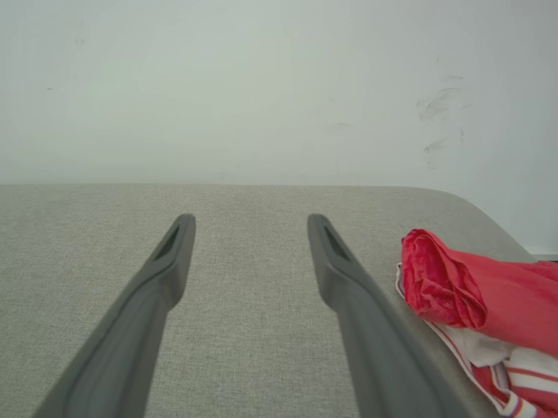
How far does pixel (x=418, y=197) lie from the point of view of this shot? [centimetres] 50 centimetres.
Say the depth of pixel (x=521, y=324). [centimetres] 22 centimetres.
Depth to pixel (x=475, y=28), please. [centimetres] 53 centimetres.
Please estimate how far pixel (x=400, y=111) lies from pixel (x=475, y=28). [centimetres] 18 centimetres.
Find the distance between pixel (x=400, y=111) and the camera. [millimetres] 607 millimetres.
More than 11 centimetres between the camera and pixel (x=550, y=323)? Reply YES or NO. YES.
